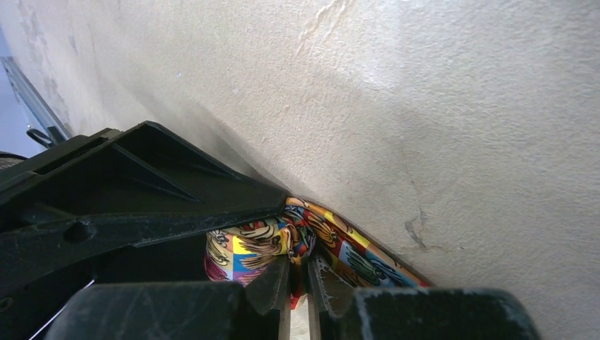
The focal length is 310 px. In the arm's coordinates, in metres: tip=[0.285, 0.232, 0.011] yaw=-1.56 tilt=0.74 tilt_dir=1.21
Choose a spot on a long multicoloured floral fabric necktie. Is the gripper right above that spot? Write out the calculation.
Long multicoloured floral fabric necktie: pixel (309, 228)
Spot straight below the gripper: (300, 249)
Gap right in the image ≈ 0.002 m
Gap up in the image ≈ 0.012 m
Image right, in the arm's axes = (cos(yaw), sin(yaw)) = (cos(-1.56), sin(-1.56)) = (0.011, -1.000)
Image up, in the arm's axes = (-sin(yaw), cos(yaw)) = (1.000, 0.011)
Move = gap right × image right + gap up × image up = 0.002 × (0.011, -1.000) + 0.012 × (1.000, 0.011) = (0.012, -0.002) m
New position = tip + move = (0.285, 0.232) + (0.012, -0.002) = (0.297, 0.230) m
Distance to move = √(0.012² + (-0.002)²) = 0.012 m
Lined up (within 0.02 m)? 0.012 < 0.02, so yes
